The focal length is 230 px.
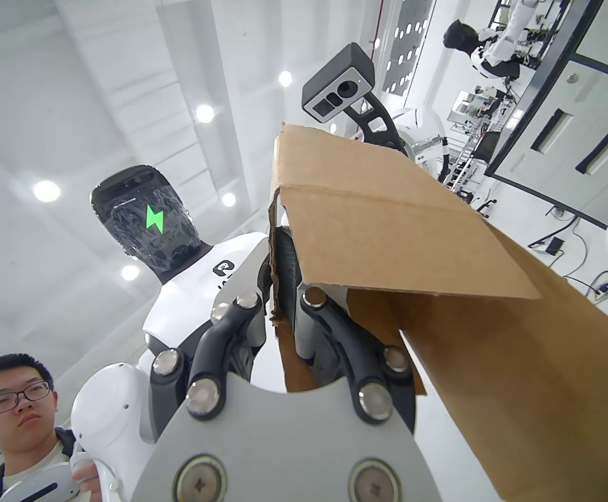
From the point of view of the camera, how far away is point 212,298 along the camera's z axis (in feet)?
1.103

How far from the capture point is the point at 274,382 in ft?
1.049

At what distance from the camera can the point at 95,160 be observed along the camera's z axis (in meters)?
2.437

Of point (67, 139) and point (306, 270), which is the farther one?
point (67, 139)

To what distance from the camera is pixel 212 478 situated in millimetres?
45

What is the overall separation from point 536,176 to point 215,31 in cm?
390.4

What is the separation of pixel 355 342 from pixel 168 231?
18.96 inches

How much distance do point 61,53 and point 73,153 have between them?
3.080 feet

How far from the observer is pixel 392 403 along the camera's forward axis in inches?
2.21

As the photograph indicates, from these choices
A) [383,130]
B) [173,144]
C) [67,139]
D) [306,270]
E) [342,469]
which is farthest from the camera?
[173,144]

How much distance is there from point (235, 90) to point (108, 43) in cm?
165.0

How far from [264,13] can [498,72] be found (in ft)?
11.553

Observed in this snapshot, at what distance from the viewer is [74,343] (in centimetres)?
297.1

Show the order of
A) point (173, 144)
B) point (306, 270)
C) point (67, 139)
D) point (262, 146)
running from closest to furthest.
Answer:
point (306, 270) < point (67, 139) < point (173, 144) < point (262, 146)

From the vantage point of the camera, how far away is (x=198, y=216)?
150.59 inches

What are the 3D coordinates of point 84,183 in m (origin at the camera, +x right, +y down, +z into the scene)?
(-2.333, -0.664, 2.426)

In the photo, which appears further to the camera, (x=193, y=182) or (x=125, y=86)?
(x=193, y=182)

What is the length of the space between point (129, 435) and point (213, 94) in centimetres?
391.8

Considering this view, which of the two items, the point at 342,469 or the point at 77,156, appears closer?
the point at 342,469

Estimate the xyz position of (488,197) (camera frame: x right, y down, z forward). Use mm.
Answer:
(2892, -683, 3244)

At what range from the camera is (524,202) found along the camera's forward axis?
7.271 ft

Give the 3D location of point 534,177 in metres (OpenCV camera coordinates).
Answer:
(0.700, -0.194, 0.611)

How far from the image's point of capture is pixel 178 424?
0.174 ft
